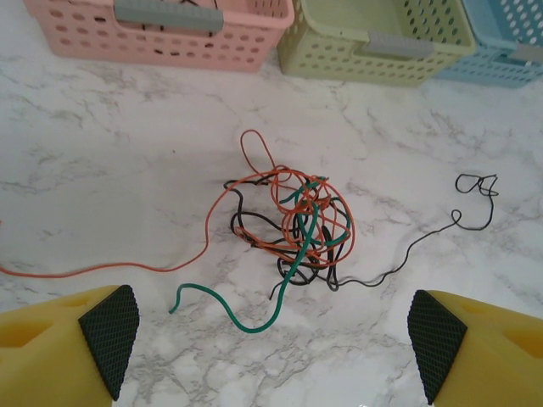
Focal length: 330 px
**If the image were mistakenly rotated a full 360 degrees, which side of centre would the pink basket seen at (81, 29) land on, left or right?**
left

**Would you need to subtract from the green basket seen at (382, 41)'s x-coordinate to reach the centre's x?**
yes

